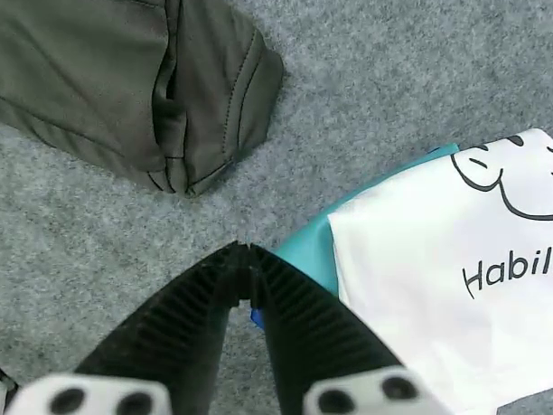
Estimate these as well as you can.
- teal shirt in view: true
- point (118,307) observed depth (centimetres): 25.7
